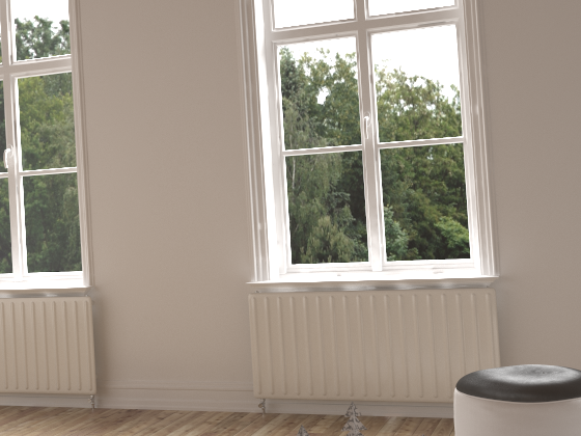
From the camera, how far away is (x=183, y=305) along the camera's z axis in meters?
4.89

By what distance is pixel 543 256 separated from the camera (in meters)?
4.32

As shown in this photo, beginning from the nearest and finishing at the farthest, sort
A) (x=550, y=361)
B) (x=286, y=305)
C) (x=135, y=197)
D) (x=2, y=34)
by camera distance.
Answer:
(x=550, y=361) < (x=286, y=305) < (x=135, y=197) < (x=2, y=34)

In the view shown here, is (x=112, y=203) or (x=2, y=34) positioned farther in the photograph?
(x=2, y=34)

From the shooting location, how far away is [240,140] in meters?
4.75

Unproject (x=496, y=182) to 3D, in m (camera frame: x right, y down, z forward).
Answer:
(0.96, -0.17, 4.37)

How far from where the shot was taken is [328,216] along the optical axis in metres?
4.84

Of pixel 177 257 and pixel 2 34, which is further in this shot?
pixel 2 34

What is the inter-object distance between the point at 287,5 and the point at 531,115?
1419 millimetres

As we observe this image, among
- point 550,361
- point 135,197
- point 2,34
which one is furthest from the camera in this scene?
point 2,34

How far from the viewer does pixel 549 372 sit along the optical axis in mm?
3294

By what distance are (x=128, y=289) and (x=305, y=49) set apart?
161 cm

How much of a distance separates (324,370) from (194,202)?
1.10 metres

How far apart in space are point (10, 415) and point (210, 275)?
1.34 meters

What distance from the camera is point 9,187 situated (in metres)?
5.40

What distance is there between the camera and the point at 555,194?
4292 millimetres

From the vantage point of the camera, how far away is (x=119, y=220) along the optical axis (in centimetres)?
499

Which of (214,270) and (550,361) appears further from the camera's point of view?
(214,270)

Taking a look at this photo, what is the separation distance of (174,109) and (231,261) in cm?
86

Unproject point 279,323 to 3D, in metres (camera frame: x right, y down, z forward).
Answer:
(-0.06, 0.53, 4.64)

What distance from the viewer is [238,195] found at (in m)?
4.77

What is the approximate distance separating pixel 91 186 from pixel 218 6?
1.21 m

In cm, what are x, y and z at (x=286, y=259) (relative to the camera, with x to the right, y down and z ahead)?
(-2, 22, 490)
